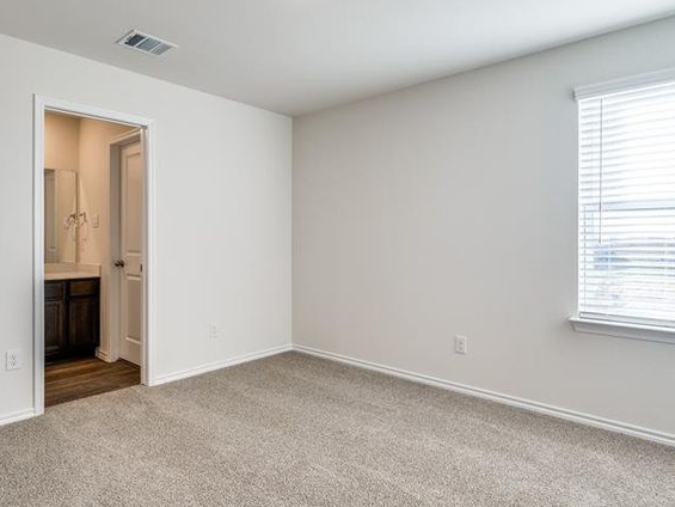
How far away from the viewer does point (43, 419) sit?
3.04 meters

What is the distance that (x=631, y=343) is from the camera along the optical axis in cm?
307

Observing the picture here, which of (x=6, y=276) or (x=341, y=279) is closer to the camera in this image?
(x=6, y=276)

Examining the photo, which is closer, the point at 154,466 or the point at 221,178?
the point at 154,466

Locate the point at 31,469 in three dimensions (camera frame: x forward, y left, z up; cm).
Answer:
(239, 159, -112)

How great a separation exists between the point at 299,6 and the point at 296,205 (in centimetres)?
257

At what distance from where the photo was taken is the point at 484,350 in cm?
370

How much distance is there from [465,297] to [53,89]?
11.0 feet

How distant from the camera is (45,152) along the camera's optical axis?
16.2 feet

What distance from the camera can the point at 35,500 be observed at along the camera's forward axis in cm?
212

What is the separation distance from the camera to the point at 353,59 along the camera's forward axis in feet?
11.2

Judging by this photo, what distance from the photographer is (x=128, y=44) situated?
3050 millimetres

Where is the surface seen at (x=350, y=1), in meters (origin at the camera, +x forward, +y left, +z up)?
(2.58, -0.07, 1.39)

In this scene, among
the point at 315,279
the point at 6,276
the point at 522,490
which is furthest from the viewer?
the point at 315,279

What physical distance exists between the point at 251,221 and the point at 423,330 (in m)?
1.94

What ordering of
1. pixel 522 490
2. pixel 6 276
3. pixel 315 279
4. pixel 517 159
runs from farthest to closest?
1. pixel 315 279
2. pixel 517 159
3. pixel 6 276
4. pixel 522 490

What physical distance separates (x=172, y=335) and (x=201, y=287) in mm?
490

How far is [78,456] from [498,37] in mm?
3564

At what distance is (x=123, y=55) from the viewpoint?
3.25 meters

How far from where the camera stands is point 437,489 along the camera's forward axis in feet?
7.77

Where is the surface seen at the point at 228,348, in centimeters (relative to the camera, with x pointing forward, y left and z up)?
(445, 104, -89)

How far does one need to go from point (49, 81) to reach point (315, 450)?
297 cm

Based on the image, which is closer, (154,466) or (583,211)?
(154,466)
